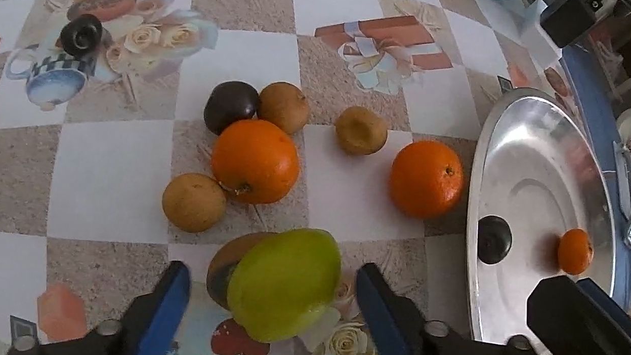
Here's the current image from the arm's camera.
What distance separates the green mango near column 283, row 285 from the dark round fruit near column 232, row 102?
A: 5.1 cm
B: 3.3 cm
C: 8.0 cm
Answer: C
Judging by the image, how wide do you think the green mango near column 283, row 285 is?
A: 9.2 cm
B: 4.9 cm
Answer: B
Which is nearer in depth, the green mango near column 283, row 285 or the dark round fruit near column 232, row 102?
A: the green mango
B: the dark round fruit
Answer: A
